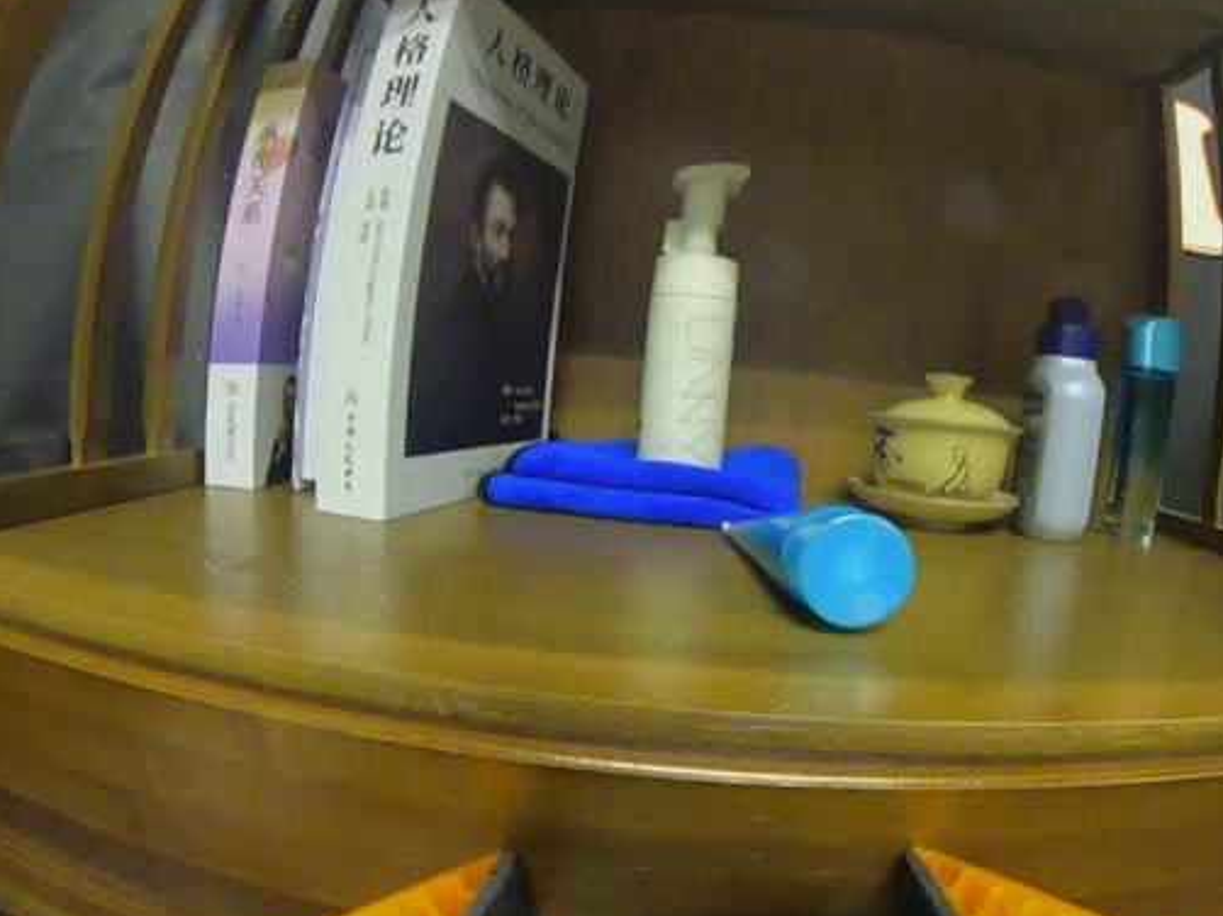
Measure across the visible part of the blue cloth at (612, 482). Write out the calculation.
Real size ~ 13.6 cm
Edges: (488, 478), (798, 489)
Size in the image = sqrt((798 - 488)**2 + (489 - 478)**2) = 310 px
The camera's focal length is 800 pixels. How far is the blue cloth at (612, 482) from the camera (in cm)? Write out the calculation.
Depth = focal length * real size / size in the image = 800 * 13.6 / 310 = 35.1 cm
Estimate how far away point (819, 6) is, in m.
0.40
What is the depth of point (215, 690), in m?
0.14
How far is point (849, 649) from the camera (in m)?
0.19
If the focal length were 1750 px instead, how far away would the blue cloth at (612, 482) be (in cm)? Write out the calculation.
Depth = focal length * real size / size in the image = 1750 * 13.6 / 310 = 76.8 cm
